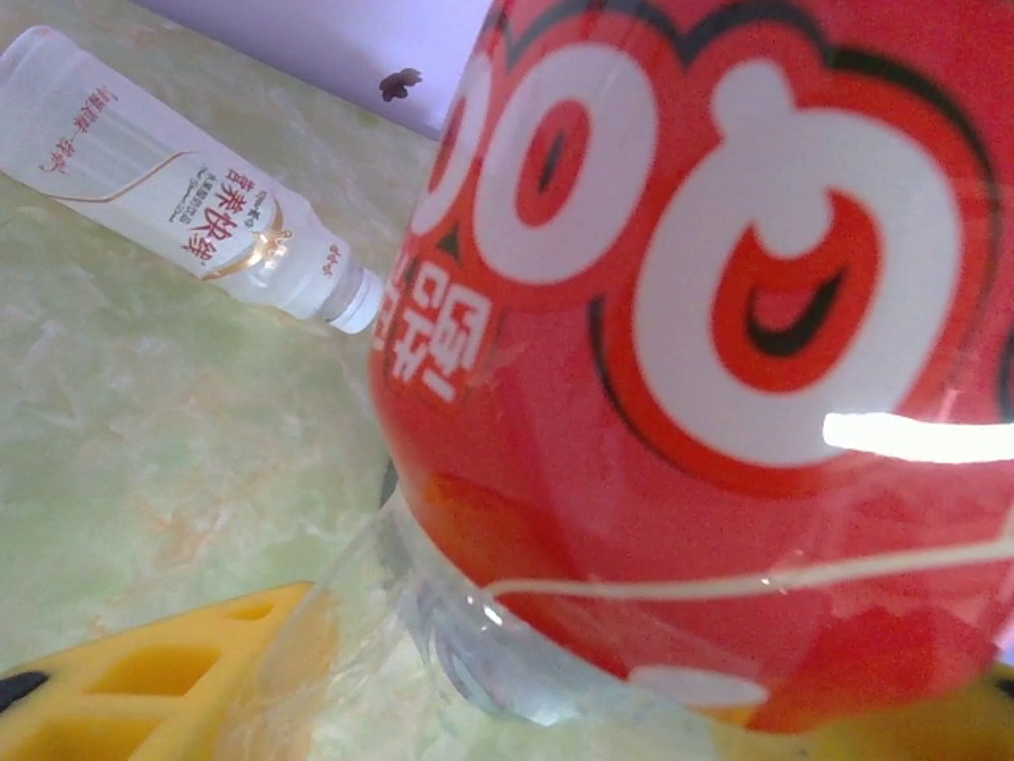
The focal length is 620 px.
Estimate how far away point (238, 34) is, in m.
0.47
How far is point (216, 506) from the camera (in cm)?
29.5
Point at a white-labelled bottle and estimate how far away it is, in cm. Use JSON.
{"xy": [89, 138], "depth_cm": 26.8}
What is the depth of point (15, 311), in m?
0.27
